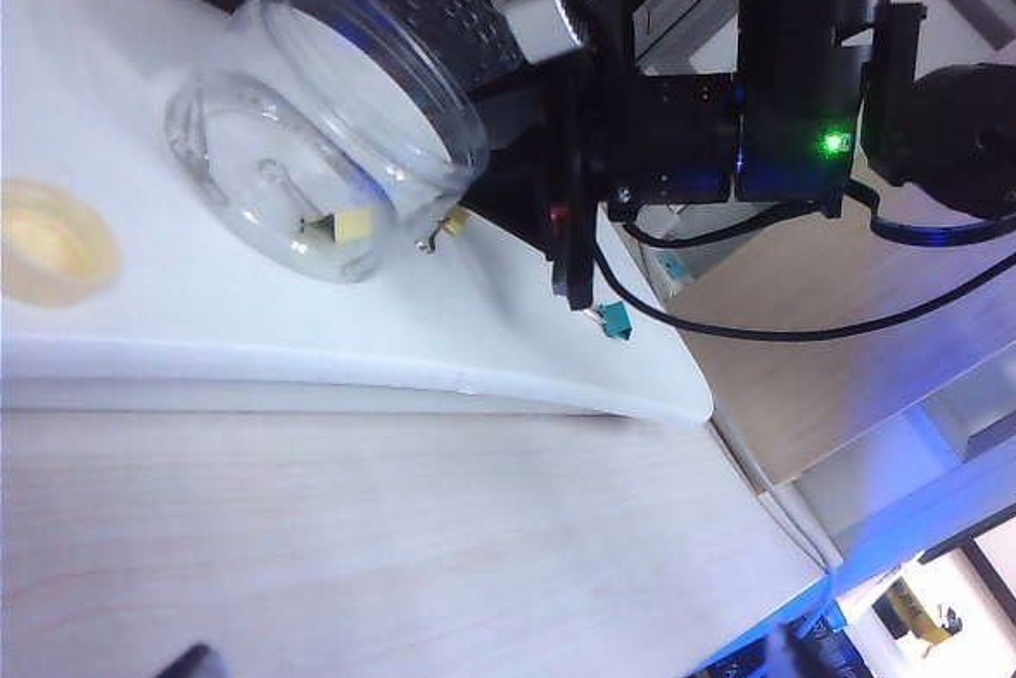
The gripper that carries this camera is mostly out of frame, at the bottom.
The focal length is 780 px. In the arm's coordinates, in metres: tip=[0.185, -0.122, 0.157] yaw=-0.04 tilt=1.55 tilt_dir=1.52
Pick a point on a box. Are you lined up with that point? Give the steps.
Box: pixel (330, 116)
Where the gripper would land if lowered vertically: below the picture
Error right in the picture ≈ -0.061 m
Error up in the picture ≈ 0.189 m
Picture right, in the arm's axes = (cos(yaw), sin(yaw)) = (cos(-0.04), sin(-0.04)) = (0.999, -0.040)
Picture up, in the arm's axes = (-sin(yaw), cos(yaw)) = (0.040, 0.999)
Move = error right * picture right + error up * picture up = -0.061 * (0.999, -0.040) + 0.189 * (0.040, 0.999) = (-0.053, 0.191) m
Target = tip + move = (0.185, -0.122) + (-0.053, 0.191) = (0.132, 0.069) m
Length of the move = sqrt((-0.053)^2 + 0.191^2) = 0.198 m
Lined up (within 0.02 m)? 0.198 >= 0.02, so no
